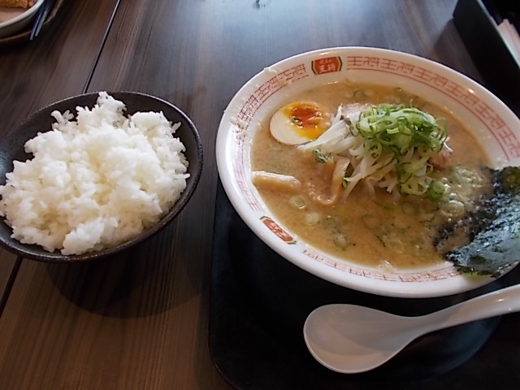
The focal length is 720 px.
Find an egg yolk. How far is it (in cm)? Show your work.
Position in the image: (306, 119)
Opposite edges: (287, 105), (322, 132)
Span in the image = √((322 − 287)² + (132 − 105)²) = 44 px
Real span ≈ 3.2 cm
Distance = focal length × real span / span in the image = 720 × 3.2 / 44 = 52.4 cm
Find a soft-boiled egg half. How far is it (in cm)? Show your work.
Position in the image: (299, 123)
Opposite edges: (270, 128), (329, 115)
Span in the image = √((329 − 270)² + (128 − 115)²) = 60 px
Real span ≈ 4.3 cm
Distance = focal length × real span / span in the image = 720 × 4.3 / 60 = 51.6 cm
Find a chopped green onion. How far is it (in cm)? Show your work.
Position in the image: (404, 143)
Opposite edges: (373, 106), (443, 193)
Span in the image = √((443 − 373)² + (193 − 106)²) = 112 px
Real span ≈ 7.2 cm
Distance = focal length × real span / span in the image = 720 × 7.2 / 112 = 46.3 cm
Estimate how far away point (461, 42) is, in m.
0.633
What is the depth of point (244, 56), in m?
0.619
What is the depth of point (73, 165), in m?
0.451
